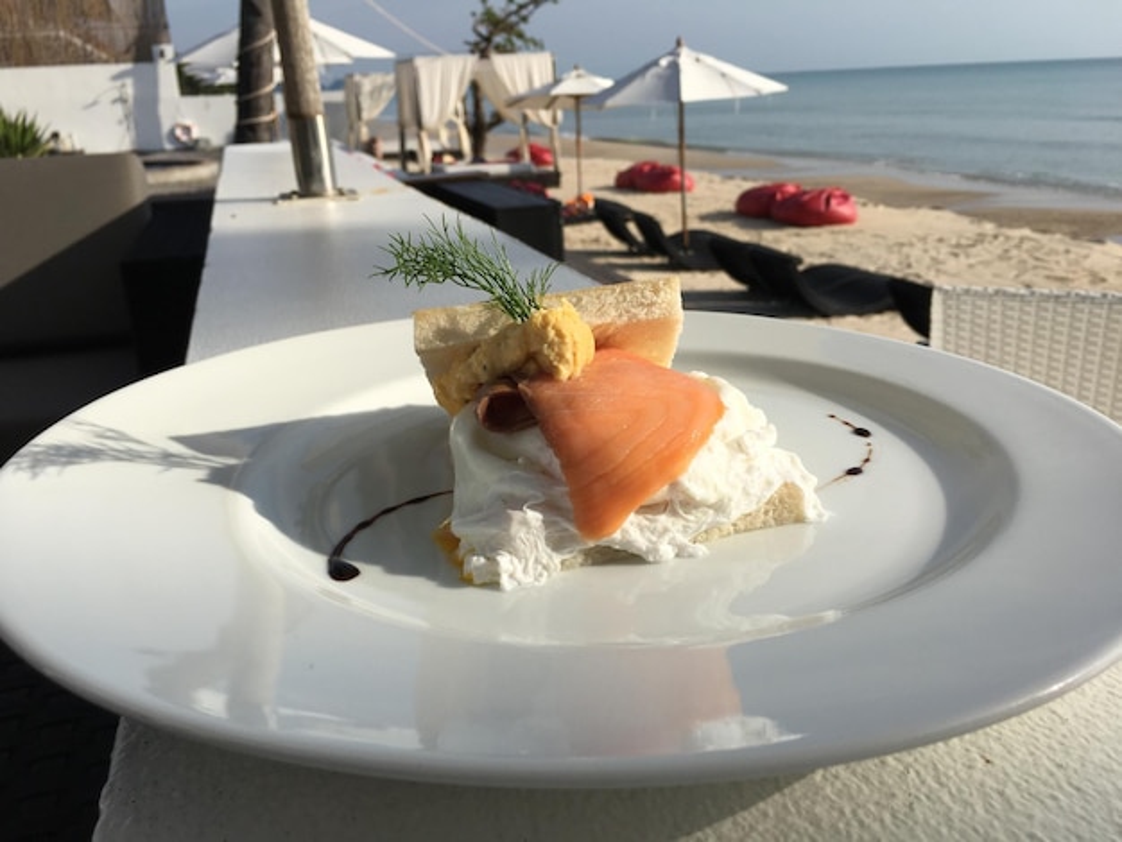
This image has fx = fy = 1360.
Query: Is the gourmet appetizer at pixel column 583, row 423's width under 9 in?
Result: yes
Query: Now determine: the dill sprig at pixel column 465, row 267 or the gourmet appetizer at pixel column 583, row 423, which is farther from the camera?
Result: The dill sprig lies farther out.
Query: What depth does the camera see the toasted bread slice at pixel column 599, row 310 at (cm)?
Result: It's about 36.3 cm away.
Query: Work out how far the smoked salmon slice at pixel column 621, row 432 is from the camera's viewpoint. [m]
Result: That's 0.325 m.
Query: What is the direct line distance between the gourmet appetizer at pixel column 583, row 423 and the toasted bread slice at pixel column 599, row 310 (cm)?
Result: That's roughly 4.9 cm.
